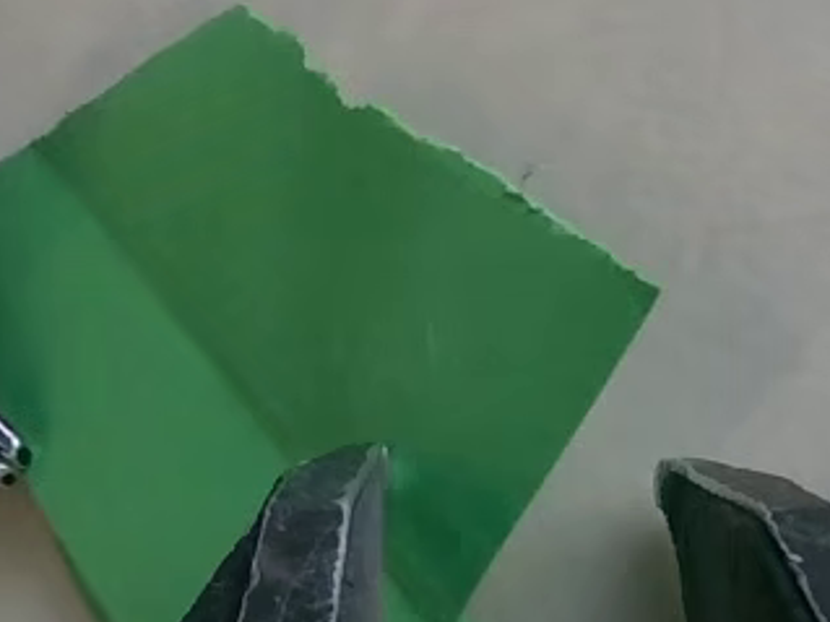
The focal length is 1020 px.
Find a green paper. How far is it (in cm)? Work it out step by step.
Pixel: (305, 313)
Edge pixels: (86, 591), (400, 125)
Span in the image = √((400 - 86)² + (591 - 125)²) = 562 px
Actual span ≈ 7.5 cm
Depth = focal length × actual span / span in the image = 1020 × 7.5 / 562 = 13.6 cm
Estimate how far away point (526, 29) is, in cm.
14.4
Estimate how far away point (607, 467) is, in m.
0.110
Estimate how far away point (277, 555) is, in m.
0.075
